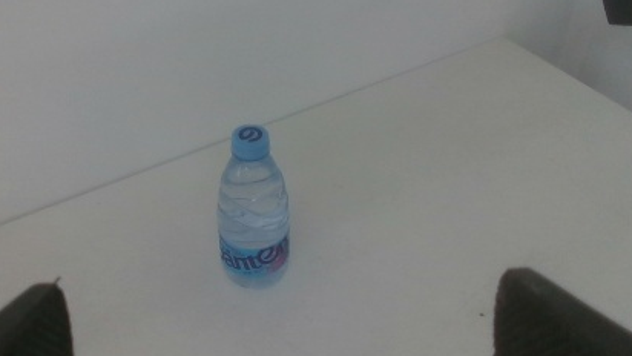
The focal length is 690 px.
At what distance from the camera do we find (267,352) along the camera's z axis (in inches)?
23.61

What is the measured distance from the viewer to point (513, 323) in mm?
114

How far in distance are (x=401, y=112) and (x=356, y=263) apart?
0.244 meters

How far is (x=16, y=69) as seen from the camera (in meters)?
0.604

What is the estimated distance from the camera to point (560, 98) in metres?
0.871

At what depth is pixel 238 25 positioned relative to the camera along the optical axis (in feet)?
2.337

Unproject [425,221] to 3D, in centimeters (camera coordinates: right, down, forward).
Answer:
(11.1, 4.4, 71.7)

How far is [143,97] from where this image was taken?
70.2cm

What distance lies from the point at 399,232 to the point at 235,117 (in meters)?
0.232

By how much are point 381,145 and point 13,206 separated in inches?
15.95

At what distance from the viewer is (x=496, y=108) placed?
0.857m

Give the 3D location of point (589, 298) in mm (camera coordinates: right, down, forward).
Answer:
(244, 107, 647)

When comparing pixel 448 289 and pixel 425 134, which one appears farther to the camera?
pixel 425 134

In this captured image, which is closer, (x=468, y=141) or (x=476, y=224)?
(x=476, y=224)

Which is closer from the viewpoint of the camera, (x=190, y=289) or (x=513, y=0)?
(x=190, y=289)

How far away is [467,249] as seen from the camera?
0.689 metres

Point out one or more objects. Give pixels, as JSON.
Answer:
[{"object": "blue band label", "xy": [255, 260]}]

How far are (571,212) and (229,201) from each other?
364 mm
